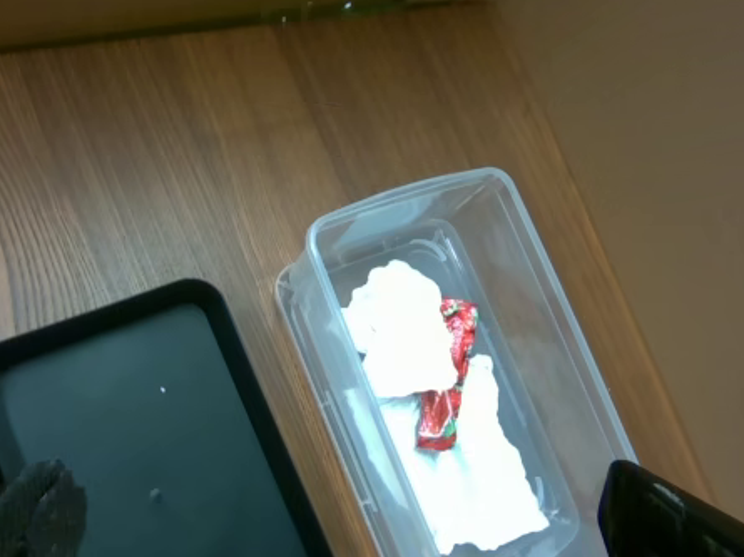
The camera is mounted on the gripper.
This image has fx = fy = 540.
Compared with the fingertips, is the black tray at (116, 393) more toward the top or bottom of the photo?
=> The black tray at (116, 393) is nearer the top of the photo than the fingertips.
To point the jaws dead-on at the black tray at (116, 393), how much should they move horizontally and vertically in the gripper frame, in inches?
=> Go 6.5 inches left and 6.5 inches down.
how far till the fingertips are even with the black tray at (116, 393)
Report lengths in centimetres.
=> Estimated 25.2 centimetres.
